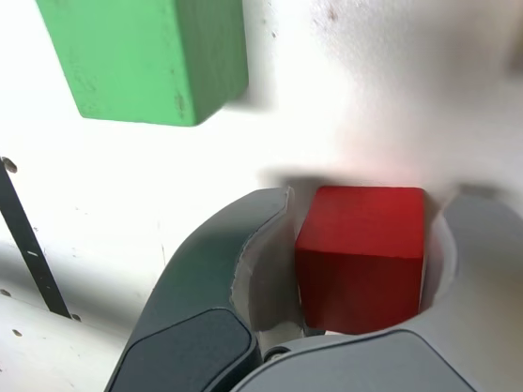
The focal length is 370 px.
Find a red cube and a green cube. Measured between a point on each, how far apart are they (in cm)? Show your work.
Red cube: pixel (360, 243), depth ≈ 11.4 cm
Green cube: pixel (153, 61), depth ≈ 9.2 cm
Offset in the image plane ≈ 7.3 cm
Depth offset = 11.4 - 9.2 = 2.2 cm
Total distance = sqrt(offset in the image plane^2 + depth offset^2) = sqrt(7.3^2 + 2.2^2) = 7.6 cm
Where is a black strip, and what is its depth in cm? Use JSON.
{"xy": [42, 278], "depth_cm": 25.8}
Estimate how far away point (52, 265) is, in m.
0.24
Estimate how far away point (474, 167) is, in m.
0.12
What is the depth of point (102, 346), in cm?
29.8
